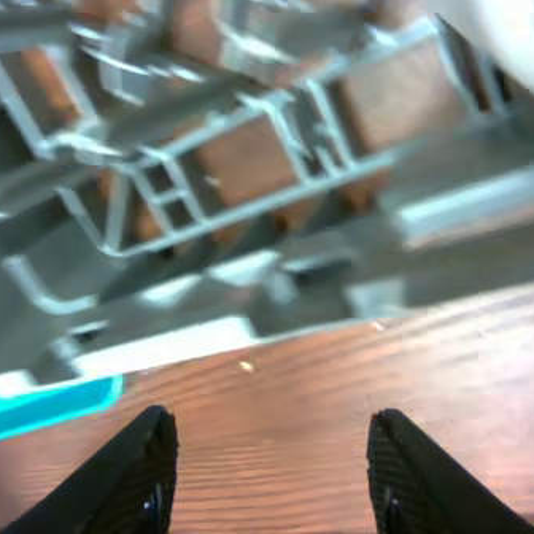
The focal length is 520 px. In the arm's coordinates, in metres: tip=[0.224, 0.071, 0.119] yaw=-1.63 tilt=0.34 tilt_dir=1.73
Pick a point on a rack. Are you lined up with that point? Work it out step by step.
Rack: pixel (243, 153)
Going straight down, the gripper lands at: (315, 331)
Error right in the picture ≈ -0.057 m
Error up in the picture ≈ 0.007 m
Picture right, in the arm's axes = (cos(yaw), sin(yaw)) = (cos(-1.63), sin(-1.63)) = (-0.059, -0.998)
Picture up, in the arm's axes = (-sin(yaw), cos(yaw)) = (0.998, -0.059)
Move = error right · picture right + error up · picture up = -0.057 · (-0.059, -0.998) + 0.007 · (0.998, -0.059) = (0.010, 0.056) m
Goal = tip + move = (0.224, 0.071) + (0.010, 0.056) = (0.234, 0.127) m
Length of the move = √(0.010² + 0.056²) = 0.057 m
Lined up (within 0.02 m)? 0.057 ≥ 0.02, so no
